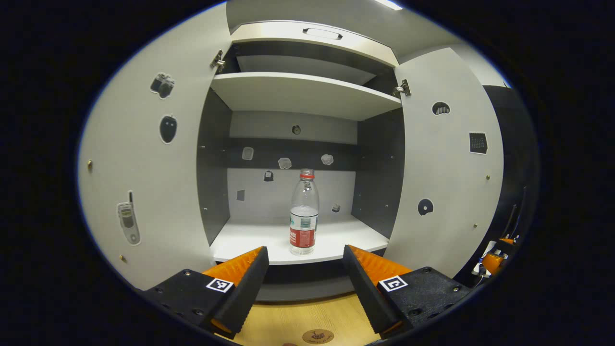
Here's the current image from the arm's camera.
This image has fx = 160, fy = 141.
[INFO] distance from camera to point x=309, y=212 (m): 0.30
[INFO] point x=382, y=272 ↔ point x=309, y=212 distance (m): 0.22
[INFO] measured depth of point x=370, y=145 (m): 0.50
[INFO] distance between point x=370, y=145 and point x=362, y=241 (m): 0.36
[INFO] point x=282, y=234 camera depth (m): 0.42
